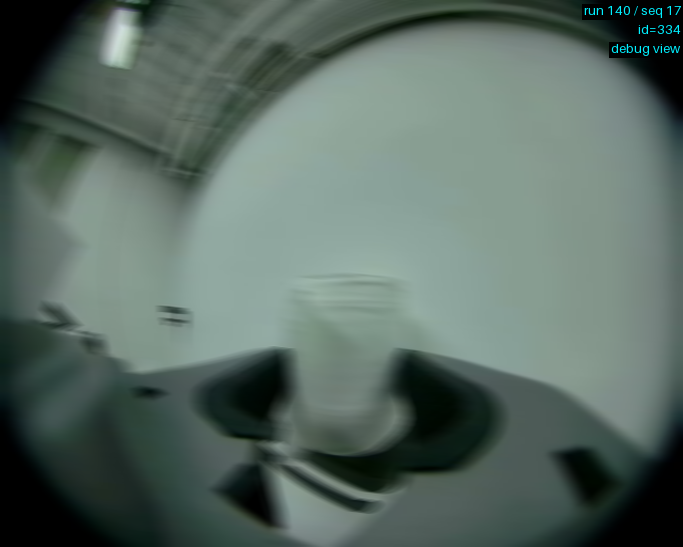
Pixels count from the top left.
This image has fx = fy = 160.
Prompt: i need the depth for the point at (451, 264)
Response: 12.8cm

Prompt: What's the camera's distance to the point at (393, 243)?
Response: 15.9cm

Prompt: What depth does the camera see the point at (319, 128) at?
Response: 27.6cm

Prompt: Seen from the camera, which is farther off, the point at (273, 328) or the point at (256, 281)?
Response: the point at (256, 281)

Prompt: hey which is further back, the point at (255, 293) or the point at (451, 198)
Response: the point at (255, 293)

